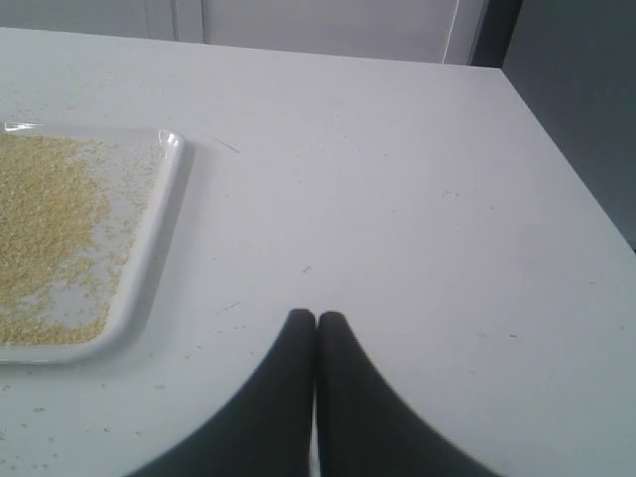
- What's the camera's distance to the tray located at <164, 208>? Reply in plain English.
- The depth is 37.6 cm.
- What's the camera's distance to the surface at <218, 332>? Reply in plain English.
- The depth is 29.1 cm.
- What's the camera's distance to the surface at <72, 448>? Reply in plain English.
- The depth is 23.2 cm.
